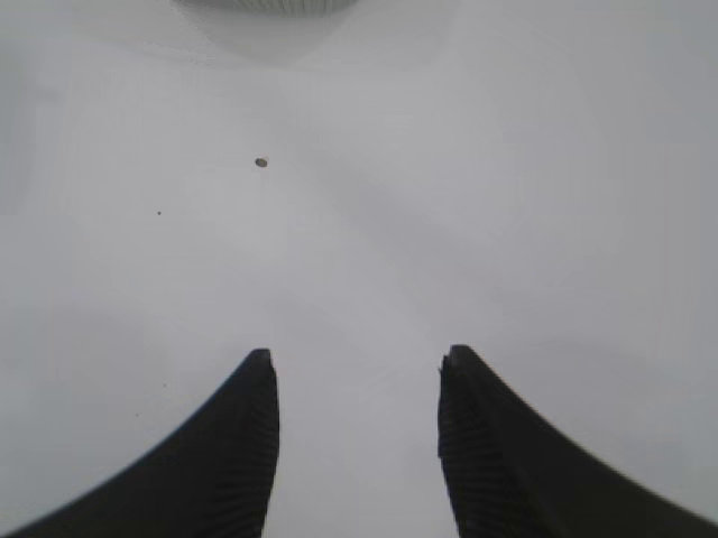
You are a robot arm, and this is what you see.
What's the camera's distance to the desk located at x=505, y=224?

About 326 millimetres

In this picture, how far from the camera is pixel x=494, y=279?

About 327 millimetres

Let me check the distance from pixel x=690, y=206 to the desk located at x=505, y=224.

About 110 millimetres

